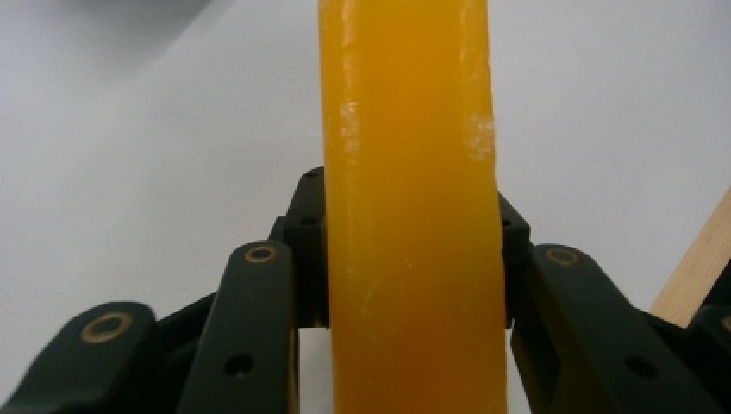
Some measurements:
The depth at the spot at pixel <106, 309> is 6 centimetres.
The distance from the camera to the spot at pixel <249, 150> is 17 centimetres.
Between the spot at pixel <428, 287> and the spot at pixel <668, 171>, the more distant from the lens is the spot at pixel <668, 171>.
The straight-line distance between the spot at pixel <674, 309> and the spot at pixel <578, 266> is 14 centimetres.
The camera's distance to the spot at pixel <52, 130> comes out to 16 centimetres.
